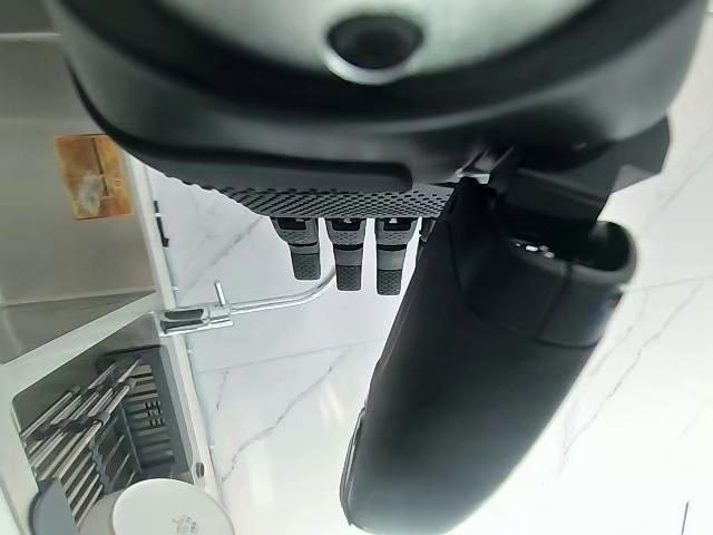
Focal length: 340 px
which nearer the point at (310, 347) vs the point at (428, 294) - The point at (428, 294)
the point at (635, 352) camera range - 0.831 metres
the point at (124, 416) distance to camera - 0.481 metres
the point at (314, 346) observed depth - 0.731 metres
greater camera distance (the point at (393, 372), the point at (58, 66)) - The point at (58, 66)
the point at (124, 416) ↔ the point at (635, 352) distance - 1.058 metres
